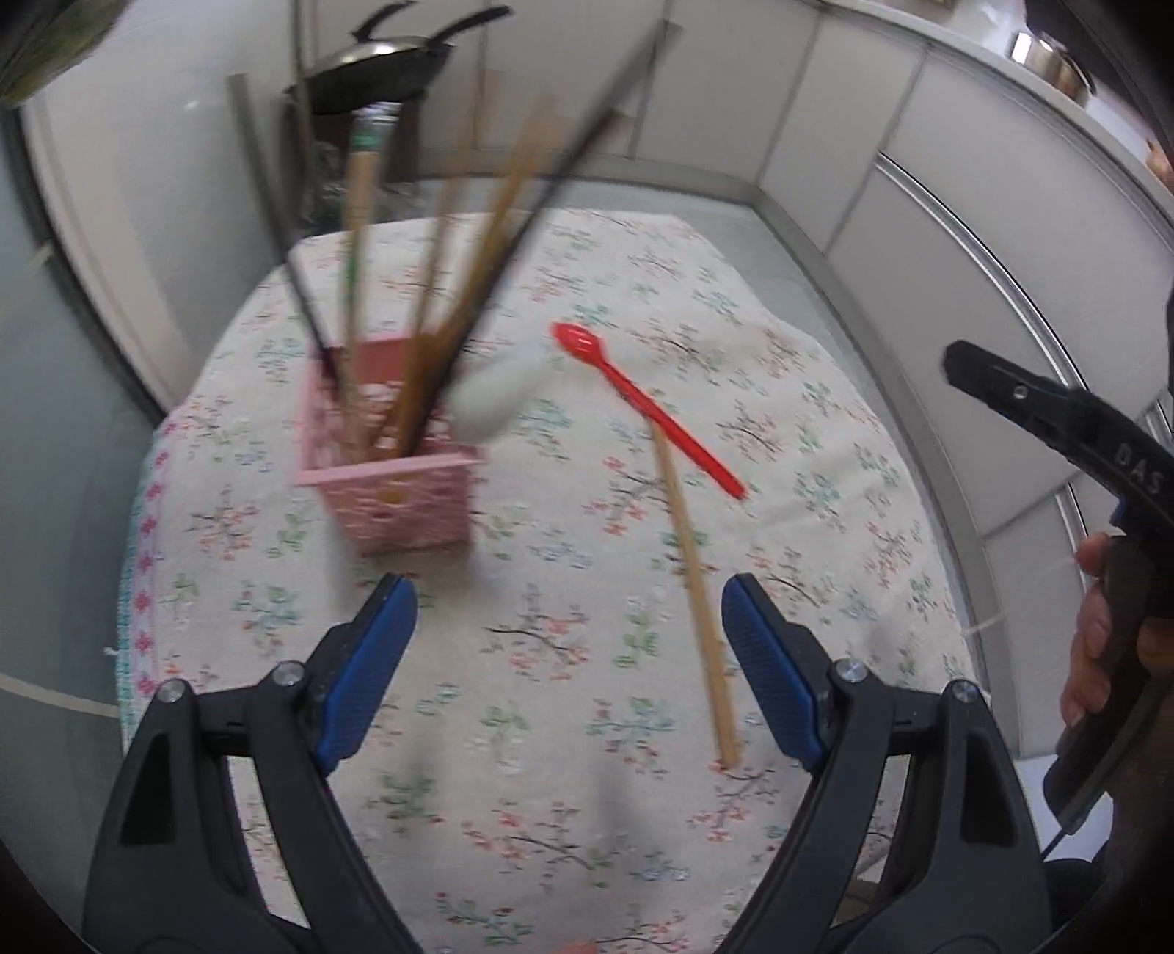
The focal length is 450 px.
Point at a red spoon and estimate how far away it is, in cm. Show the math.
Pixel: (585, 346)
Edges: (557, 323), (742, 484)
Size in pixels = sqrt((742 - 557)^2 + (484 - 323)^2) = 245 px
Actual size: about 18.1 cm
Distance from the camera = focal length * actual size / size in pixels = 450 * 18.1 / 245 = 33.2 cm
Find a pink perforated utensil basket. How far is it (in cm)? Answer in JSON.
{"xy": [409, 501], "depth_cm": 19.2}
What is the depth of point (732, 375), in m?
0.353
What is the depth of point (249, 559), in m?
0.221
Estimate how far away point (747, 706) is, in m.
0.220
